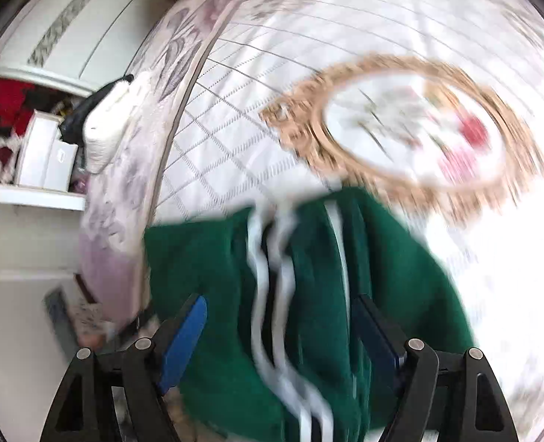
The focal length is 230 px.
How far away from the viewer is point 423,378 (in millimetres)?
48

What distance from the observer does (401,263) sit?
0.18 m

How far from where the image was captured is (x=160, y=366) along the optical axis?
62 millimetres

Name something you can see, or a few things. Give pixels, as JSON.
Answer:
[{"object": "white-striped green garment", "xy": [307, 300]}, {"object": "patterned bedspread", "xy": [244, 107]}]

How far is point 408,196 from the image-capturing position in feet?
0.70

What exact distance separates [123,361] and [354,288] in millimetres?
178

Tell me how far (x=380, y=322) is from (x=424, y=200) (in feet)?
0.60

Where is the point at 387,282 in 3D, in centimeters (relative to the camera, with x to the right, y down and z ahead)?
(10.4, 5.4, 18.1)

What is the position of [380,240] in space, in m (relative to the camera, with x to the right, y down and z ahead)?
(0.099, 0.016, 0.191)

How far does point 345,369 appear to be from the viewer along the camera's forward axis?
6.26 inches

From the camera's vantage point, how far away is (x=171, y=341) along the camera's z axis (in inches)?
2.88

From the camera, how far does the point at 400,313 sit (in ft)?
0.57

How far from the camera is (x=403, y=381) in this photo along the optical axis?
0.180ft
